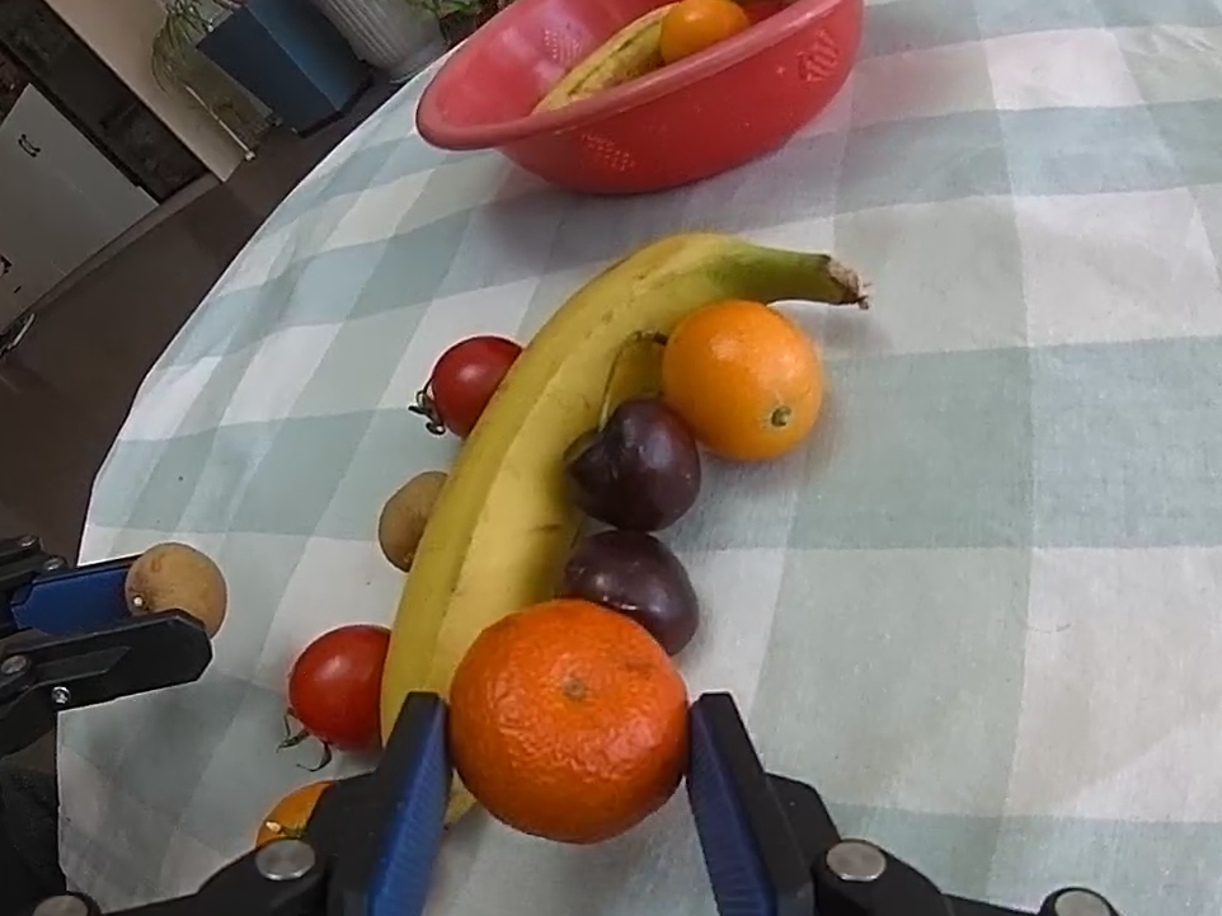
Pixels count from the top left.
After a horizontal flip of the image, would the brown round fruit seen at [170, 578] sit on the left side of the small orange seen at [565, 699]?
no
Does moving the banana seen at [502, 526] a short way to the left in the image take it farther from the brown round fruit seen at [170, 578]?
no
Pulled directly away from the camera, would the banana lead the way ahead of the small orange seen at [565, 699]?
yes
